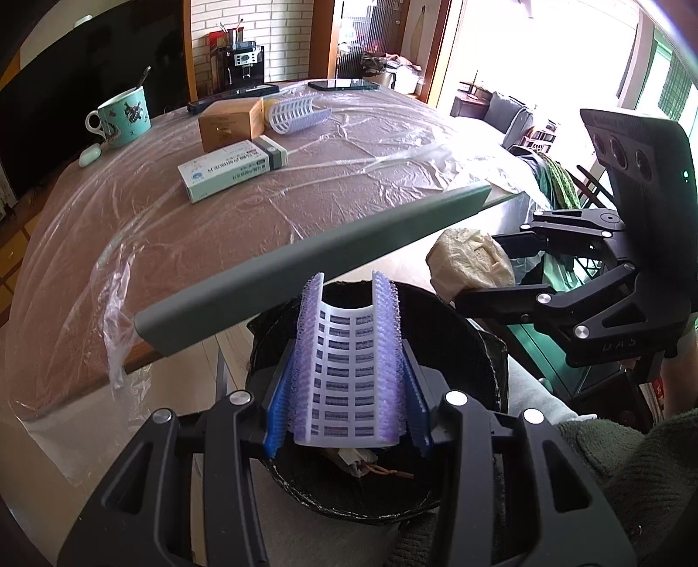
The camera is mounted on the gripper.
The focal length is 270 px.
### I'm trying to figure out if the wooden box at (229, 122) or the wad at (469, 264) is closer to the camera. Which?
the wad

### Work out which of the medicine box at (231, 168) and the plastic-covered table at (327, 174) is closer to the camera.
the medicine box

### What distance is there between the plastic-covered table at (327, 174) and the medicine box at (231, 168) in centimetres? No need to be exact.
8 cm

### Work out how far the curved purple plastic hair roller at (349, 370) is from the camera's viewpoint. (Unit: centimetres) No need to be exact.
9 cm

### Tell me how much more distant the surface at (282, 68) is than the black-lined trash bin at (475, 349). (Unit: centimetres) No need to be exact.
111 cm

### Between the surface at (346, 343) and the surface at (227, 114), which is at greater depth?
the surface at (227, 114)

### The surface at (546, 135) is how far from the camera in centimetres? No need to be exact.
155 cm

